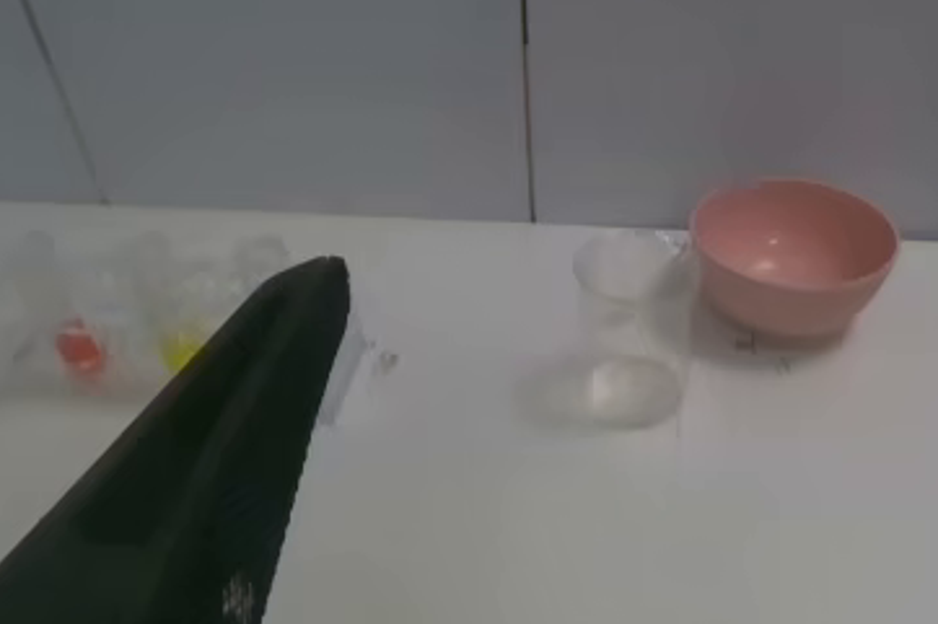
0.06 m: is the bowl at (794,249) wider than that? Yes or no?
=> Yes.
